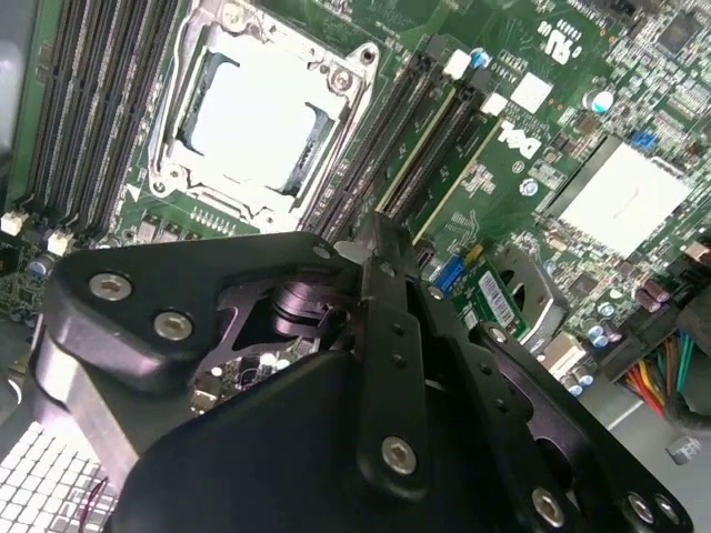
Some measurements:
The scene depth at the surface at (x=470, y=303) is 194 mm.
Weighing the surface at (x=400, y=260) against the surface at (x=599, y=192) for camera distance, the nearer is the surface at (x=400, y=260).
In camera coordinates, the surface at (x=391, y=19) has a depth of 169 mm.
distance from the surface at (x=369, y=408) to the surface at (x=391, y=19) is roughly 153 mm
The surface at (x=369, y=408) appears at a camera distance of 71 mm.
From where the picture was taken, the surface at (x=531, y=66) is about 177 mm away.
In camera coordinates, the surface at (x=327, y=235) has a depth of 214 mm.
